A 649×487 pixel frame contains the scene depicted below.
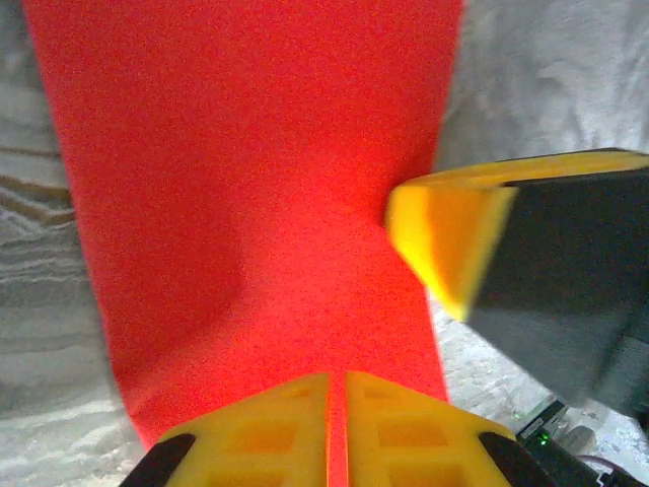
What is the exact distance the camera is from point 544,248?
0.086 meters

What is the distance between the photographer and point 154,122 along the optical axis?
0.070m

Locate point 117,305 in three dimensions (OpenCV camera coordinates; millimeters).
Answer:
(-43, 12, 80)

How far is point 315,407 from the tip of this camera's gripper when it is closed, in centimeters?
2.2

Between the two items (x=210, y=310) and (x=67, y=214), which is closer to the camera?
(x=67, y=214)

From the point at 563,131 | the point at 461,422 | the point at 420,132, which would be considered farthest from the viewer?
the point at 563,131

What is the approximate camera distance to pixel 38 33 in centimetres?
5.6

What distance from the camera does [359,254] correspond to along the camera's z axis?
120mm

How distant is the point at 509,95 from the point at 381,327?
0.092 metres

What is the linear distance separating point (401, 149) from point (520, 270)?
0.152 feet

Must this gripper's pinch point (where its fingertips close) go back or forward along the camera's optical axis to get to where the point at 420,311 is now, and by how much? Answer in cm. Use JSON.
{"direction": "forward", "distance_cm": 6.0}

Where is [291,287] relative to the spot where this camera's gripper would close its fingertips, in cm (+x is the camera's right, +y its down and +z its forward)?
(-1.2, -2.3, 1.5)

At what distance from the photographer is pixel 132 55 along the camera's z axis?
63mm

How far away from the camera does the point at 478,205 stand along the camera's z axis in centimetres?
9.0

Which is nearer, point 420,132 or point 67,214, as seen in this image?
point 67,214

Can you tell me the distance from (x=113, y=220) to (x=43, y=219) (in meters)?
0.010

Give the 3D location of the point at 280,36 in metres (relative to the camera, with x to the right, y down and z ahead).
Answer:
(-0.010, -0.041, 0.078)

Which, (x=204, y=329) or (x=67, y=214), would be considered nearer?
(x=67, y=214)

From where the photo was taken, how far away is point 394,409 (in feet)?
0.232

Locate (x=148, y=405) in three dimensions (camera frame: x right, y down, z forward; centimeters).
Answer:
(-4.3, 3.9, 9.4)

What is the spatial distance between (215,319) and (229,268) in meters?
0.014

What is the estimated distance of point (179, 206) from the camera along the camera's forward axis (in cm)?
7.9

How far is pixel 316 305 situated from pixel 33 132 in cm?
7.9

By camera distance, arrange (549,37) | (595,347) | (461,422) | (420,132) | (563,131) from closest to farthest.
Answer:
1. (461,422)
2. (595,347)
3. (420,132)
4. (549,37)
5. (563,131)

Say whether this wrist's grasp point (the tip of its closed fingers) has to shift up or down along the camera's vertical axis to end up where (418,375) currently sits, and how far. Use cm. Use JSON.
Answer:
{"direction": "down", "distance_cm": 2.2}

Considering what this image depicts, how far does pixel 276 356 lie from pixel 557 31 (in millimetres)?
146

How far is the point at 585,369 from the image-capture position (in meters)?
0.091
